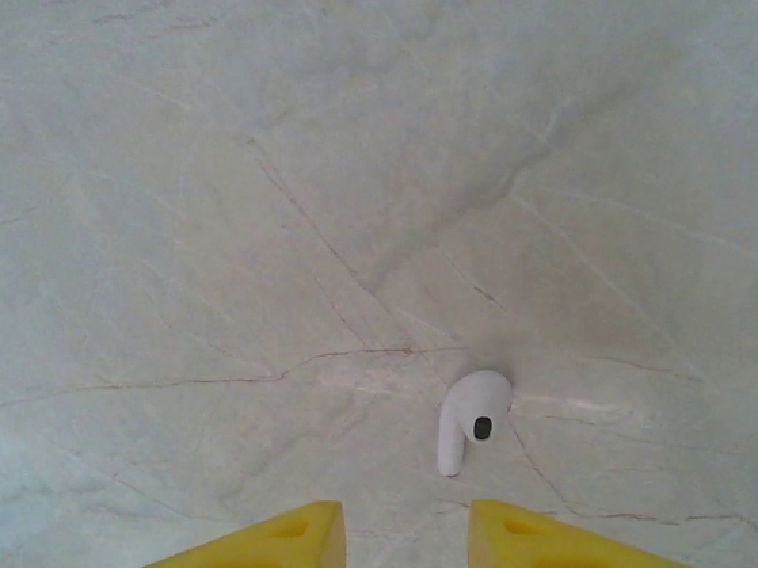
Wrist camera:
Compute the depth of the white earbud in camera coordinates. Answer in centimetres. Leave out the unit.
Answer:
11.6
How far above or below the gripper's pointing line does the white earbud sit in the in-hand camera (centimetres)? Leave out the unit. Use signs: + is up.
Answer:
+0.6
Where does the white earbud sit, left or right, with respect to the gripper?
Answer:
right
